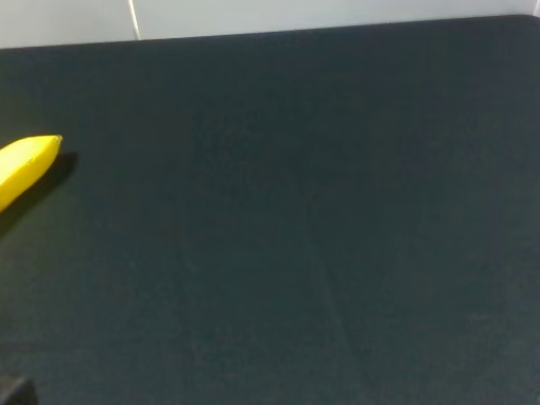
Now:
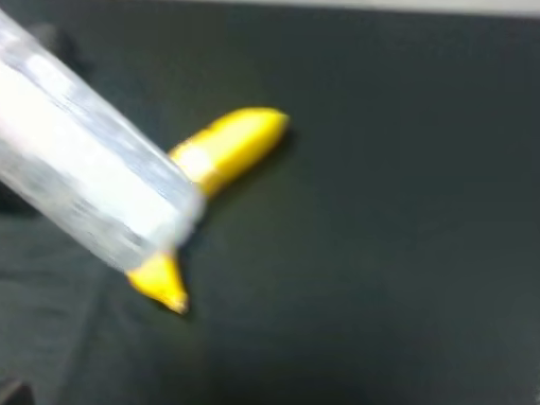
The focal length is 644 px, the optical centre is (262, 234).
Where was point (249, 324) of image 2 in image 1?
[42, 340]
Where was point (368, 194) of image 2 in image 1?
[152, 203]
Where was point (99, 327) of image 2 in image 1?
out of view
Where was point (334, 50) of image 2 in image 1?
[107, 82]
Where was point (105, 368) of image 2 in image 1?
out of view
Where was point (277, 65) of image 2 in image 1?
[51, 99]
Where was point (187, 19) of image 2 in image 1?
out of view
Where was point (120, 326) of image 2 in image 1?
out of view
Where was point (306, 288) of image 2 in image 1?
[98, 296]
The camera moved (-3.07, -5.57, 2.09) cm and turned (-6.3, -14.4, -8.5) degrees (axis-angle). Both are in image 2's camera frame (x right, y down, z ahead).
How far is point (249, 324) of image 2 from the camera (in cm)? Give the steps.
Same point in image 1: (42, 340)
Lens distortion: small
Without the rotation = (42, 340) rotated by (6.3, 14.4, 8.5) degrees = (205, 245)
Parallax in y = 245 - 324 = -79 px
Pixels from centre = 245 - 234 = 11 px
Depth = (focal length · move down - pixels from centre · move ahead) / parallax = (644 · (-5.57) - 11 · 2.09) / (-79) = (-3587.08 - 22.99) / (-79) = -3610.07 / (-79) = 45.7 cm
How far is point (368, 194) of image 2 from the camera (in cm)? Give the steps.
Same point in image 1: (152, 203)
Lens distortion: small
Without the rotation = (152, 203) rotated by (6.3, 14.4, 8.5) degrees = (325, 128)
Parallax in y = 128 - 194 = -66 px
Pixels from centre = 128 - 234 = -106 px
Depth = (focal length · move down - pixels from centre · move ahead) / parallax = (644 · (-5.57) - (-106) · 2.09) / (-66) = (-3587.08 - (-221.54)) / (-66) = -3365.54 / (-66) = 51.0 cm
